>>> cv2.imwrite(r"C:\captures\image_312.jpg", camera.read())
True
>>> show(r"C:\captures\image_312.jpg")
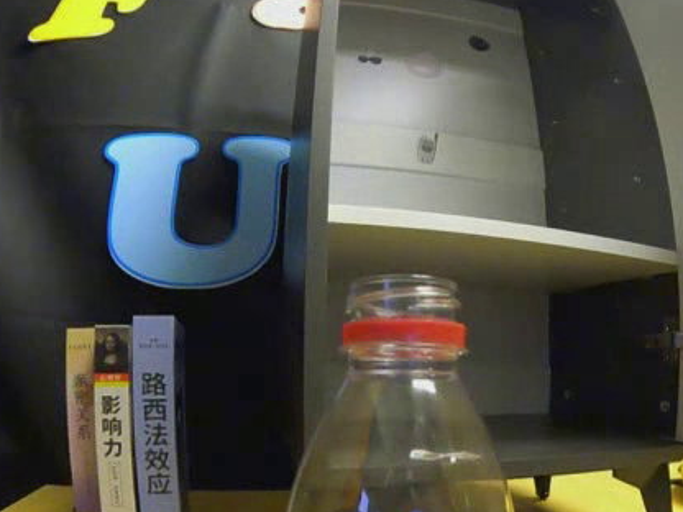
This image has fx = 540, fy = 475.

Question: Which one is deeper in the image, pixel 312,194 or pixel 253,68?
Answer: pixel 253,68

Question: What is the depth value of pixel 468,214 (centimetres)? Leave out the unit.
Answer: 71

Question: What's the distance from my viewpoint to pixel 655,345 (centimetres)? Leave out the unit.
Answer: 46

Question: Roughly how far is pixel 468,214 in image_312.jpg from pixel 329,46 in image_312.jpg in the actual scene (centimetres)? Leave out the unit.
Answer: 37

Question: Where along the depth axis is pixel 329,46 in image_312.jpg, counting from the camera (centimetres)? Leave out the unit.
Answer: 42

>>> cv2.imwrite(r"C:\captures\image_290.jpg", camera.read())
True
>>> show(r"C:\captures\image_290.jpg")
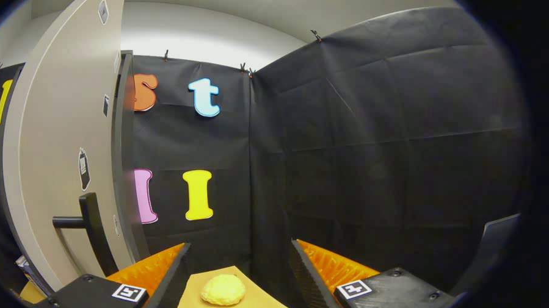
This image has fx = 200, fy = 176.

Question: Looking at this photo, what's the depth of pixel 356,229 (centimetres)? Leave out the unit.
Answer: 69

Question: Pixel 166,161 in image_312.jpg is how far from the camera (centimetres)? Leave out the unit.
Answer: 84

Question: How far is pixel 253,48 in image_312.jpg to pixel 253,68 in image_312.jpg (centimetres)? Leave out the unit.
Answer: 6

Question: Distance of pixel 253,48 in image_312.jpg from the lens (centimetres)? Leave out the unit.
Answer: 96

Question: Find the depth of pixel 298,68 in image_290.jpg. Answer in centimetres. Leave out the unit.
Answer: 94

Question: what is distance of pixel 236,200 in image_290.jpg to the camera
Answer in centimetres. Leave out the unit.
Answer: 118

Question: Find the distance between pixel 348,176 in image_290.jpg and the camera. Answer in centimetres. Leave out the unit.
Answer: 75

